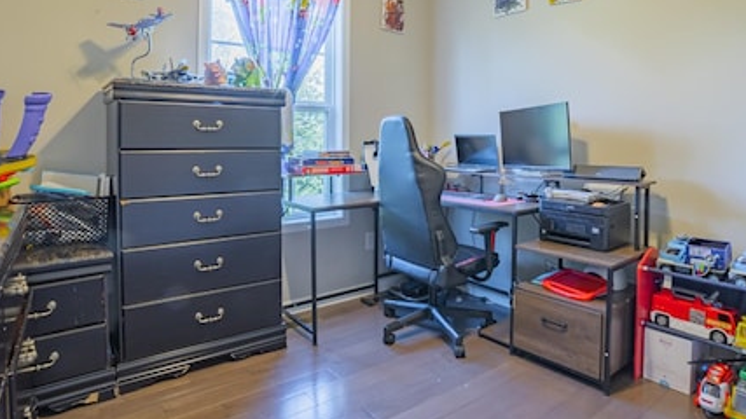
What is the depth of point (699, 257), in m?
2.143
